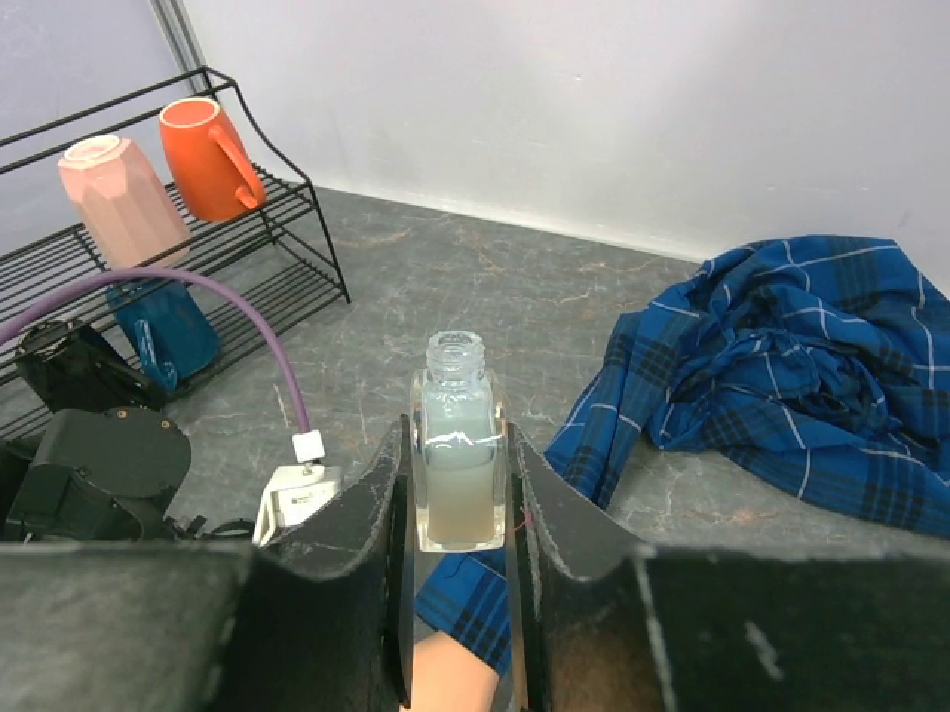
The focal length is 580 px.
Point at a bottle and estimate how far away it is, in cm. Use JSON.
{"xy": [460, 463], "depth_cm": 12.9}
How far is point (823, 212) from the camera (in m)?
0.651
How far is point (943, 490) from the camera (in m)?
0.444
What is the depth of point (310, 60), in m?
0.811
